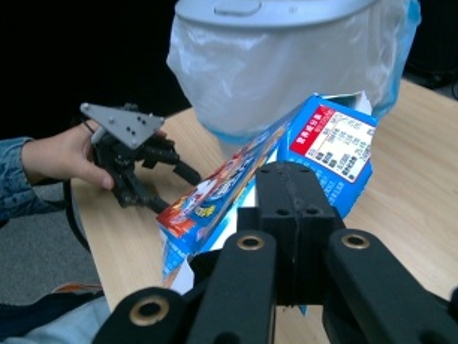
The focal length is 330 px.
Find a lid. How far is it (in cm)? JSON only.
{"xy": [246, 6], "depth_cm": 25.6}
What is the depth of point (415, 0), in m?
0.33
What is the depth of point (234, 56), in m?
0.26
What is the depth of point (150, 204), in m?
0.41
